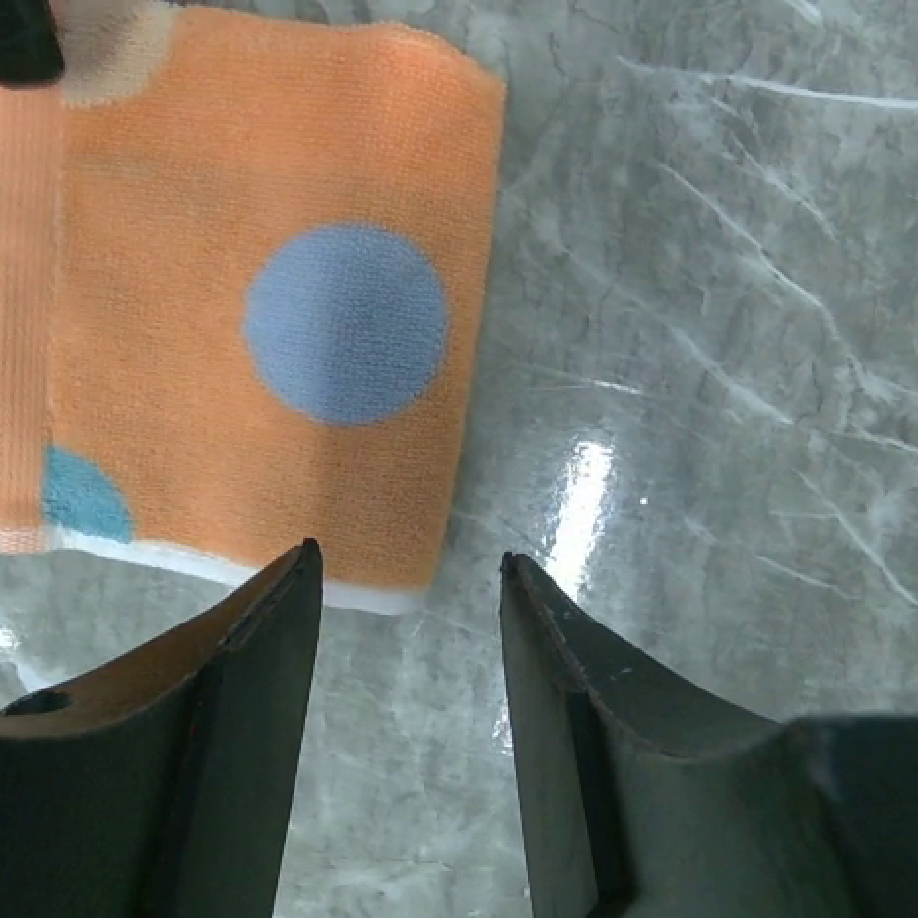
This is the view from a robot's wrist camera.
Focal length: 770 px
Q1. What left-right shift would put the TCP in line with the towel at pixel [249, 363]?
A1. 38 millimeters to the left

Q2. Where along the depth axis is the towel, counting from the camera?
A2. 174 millimeters

